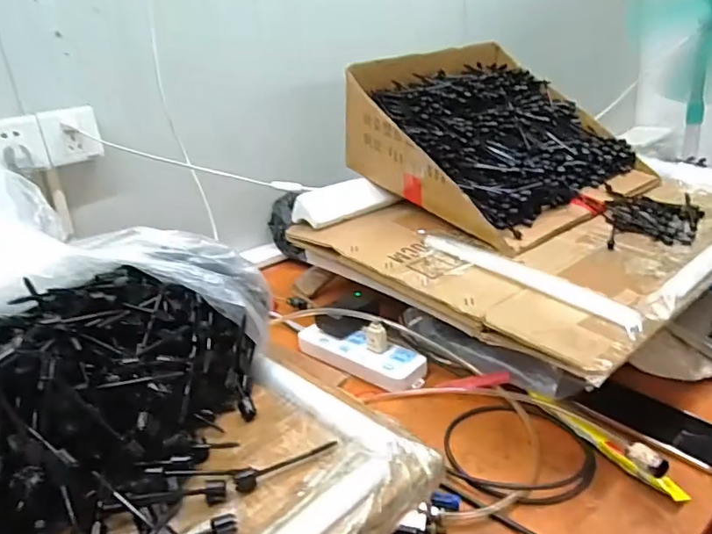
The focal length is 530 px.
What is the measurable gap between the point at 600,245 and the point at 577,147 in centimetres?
24.9

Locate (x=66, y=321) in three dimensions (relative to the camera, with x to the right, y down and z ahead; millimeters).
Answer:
(-241, 46, 438)

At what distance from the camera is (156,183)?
1005mm

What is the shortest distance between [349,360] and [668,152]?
1.895 meters

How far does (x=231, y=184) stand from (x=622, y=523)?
0.884 metres

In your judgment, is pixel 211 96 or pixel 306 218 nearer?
pixel 306 218

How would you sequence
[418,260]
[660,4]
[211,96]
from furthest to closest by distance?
[660,4] > [211,96] > [418,260]

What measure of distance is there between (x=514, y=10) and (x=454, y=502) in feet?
7.174

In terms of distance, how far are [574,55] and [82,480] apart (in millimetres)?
2402

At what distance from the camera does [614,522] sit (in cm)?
50.8

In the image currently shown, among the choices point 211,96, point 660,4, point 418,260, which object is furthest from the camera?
point 660,4

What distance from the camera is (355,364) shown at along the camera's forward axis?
751 mm

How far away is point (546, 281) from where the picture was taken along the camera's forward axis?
27.08 inches

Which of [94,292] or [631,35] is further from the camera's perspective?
[631,35]

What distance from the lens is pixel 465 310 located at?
649 millimetres

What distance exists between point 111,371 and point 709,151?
239.8cm

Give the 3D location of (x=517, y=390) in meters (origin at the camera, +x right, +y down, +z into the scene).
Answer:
(0.207, 0.158, 0.673)

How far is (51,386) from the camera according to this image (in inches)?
14.67

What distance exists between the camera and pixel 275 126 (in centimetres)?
113.1

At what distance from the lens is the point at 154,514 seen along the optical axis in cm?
38.5

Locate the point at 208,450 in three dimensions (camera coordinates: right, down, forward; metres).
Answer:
(-0.124, 0.154, 0.443)

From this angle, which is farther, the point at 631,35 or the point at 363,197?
the point at 631,35

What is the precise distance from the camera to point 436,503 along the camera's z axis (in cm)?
51.8
